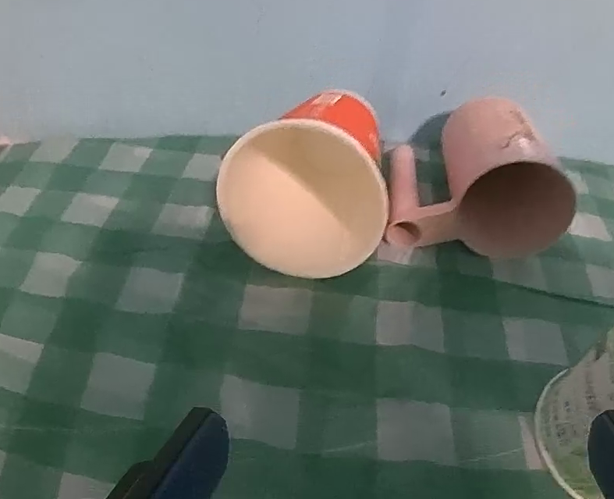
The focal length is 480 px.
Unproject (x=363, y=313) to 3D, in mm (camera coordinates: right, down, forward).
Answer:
(28, 32, 237)

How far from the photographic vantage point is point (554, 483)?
17.0cm

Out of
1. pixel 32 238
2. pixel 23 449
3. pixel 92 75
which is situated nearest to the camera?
pixel 23 449

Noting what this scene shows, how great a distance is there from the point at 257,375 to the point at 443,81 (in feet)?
0.805

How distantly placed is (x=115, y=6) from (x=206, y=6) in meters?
0.070

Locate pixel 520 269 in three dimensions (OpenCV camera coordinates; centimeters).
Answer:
(12.7, 1.1, 26.6)

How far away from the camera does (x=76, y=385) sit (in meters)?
0.200

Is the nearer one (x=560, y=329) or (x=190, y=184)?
(x=560, y=329)

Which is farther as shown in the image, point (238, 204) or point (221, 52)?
point (221, 52)

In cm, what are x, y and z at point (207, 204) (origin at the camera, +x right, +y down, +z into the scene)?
(-6.3, -2.7, 29.3)

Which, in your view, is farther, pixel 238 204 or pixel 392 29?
pixel 392 29

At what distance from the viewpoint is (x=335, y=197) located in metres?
0.250

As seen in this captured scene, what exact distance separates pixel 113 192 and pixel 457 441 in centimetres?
25.4

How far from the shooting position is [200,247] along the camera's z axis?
0.266 meters

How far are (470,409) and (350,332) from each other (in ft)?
0.222

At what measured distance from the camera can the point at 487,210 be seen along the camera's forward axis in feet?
0.903

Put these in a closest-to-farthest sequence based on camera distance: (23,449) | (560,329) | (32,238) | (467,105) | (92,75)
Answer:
1. (23,449)
2. (560,329)
3. (32,238)
4. (467,105)
5. (92,75)

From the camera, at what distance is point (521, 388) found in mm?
206

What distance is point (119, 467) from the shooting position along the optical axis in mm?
174

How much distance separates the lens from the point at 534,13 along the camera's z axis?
281 millimetres

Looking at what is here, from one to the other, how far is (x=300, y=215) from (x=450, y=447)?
0.141 m

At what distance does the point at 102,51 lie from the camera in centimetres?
31.6

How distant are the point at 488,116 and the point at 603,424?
22.7 cm
